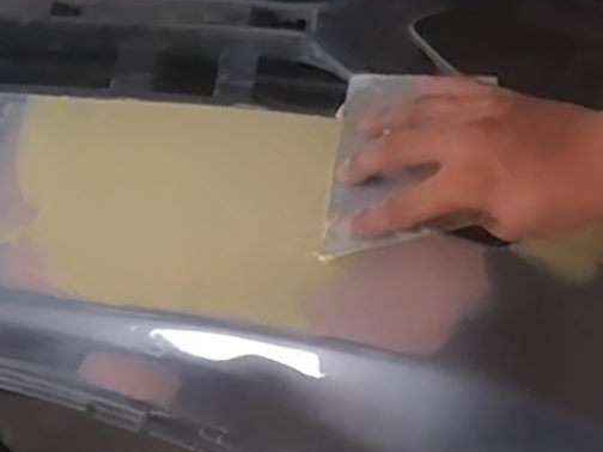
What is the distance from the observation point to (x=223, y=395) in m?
0.50

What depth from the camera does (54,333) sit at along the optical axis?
50.3cm

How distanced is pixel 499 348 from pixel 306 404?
0.13m

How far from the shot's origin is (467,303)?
523mm

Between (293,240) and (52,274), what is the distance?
156 millimetres

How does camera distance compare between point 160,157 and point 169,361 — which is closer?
point 169,361

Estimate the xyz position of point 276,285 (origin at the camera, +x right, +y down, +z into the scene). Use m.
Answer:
(-0.016, 0.038, 0.520)

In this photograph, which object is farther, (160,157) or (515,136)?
(160,157)

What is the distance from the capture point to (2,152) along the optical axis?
1.827 ft

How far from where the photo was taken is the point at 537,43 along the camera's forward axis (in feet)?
2.27

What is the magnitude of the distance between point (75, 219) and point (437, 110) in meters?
0.24

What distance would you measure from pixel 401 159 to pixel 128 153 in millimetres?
186

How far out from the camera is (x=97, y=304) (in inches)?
19.81

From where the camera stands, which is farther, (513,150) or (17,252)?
(17,252)

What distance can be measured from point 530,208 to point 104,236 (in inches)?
10.29

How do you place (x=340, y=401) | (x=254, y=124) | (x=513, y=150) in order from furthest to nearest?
(x=254, y=124) → (x=340, y=401) → (x=513, y=150)

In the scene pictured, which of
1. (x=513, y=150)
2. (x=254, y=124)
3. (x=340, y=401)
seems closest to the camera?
(x=513, y=150)

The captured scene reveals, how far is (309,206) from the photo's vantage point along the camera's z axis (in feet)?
1.77

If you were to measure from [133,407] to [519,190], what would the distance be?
261 mm

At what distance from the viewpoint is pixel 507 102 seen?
1.577 ft

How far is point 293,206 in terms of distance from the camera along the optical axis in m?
0.54

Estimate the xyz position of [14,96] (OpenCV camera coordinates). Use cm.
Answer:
(-20.4, -9.2, 58.0)

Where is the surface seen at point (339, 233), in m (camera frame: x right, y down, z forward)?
(0.023, 0.005, 0.516)
